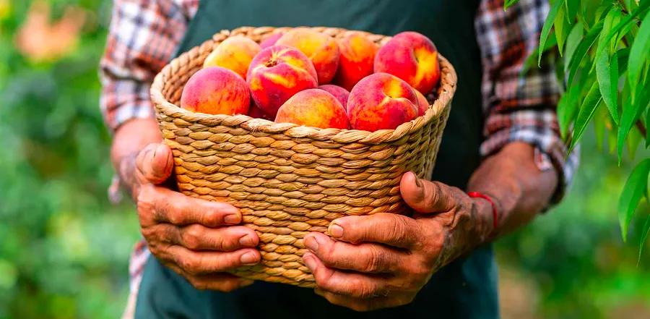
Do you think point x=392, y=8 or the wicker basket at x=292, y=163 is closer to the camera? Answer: The wicker basket at x=292, y=163 is closest.
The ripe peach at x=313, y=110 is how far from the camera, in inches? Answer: Depth: 43.0 inches.
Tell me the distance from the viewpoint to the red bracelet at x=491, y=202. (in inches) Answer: Looks like 51.6 inches.
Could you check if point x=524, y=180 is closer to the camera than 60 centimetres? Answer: Nope.
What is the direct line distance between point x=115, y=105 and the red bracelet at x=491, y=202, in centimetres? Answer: About 50.2 centimetres.
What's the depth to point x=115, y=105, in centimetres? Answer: Estimated at 150.9 centimetres.
